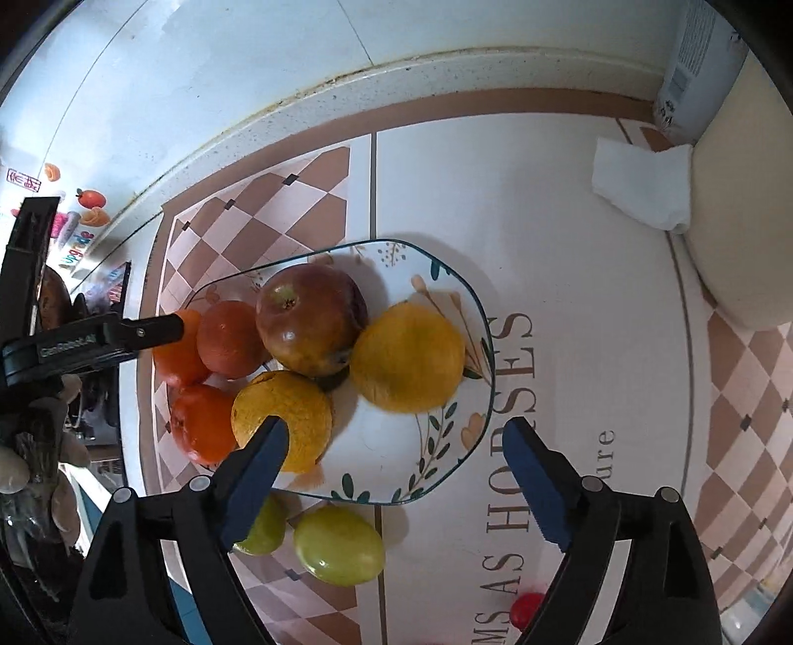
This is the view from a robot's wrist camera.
With respect to the image's vertical axis, is the yellow lemon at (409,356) displaced down or up from the floral plate at (381,458)?

Up

Please say whether the yellow lemon is too wide for gripper fingers that open to 4 centimetres.

Yep

